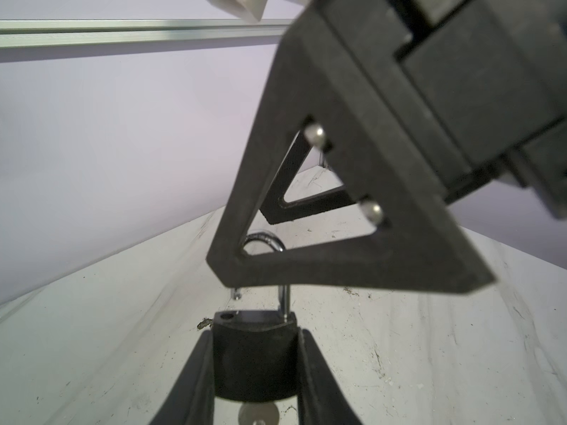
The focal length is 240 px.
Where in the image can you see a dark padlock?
[254, 360]

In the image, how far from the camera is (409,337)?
1.273 feet

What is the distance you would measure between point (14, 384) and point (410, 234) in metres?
0.52

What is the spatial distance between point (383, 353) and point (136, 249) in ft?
1.68

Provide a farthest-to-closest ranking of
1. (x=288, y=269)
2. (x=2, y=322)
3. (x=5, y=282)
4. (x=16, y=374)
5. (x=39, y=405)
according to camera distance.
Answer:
(x=5, y=282) > (x=2, y=322) > (x=16, y=374) > (x=39, y=405) > (x=288, y=269)

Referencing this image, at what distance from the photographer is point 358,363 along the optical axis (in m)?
0.35

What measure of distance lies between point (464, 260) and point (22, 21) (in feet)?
1.72

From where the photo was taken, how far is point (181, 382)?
6.6 cm

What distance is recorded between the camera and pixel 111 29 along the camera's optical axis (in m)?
0.36

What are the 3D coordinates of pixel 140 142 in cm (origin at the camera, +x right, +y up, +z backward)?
(-30.0, 13.7, -46.5)

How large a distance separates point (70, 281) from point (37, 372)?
170mm

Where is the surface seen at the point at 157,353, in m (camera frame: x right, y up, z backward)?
(-0.191, -0.198, -0.342)

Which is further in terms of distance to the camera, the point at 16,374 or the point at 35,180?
the point at 35,180

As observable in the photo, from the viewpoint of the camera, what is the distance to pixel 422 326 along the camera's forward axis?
1.324 ft

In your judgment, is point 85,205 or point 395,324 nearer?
point 395,324

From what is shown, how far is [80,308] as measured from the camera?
0.39 metres

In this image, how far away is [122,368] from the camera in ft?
1.06

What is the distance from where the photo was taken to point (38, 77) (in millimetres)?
330
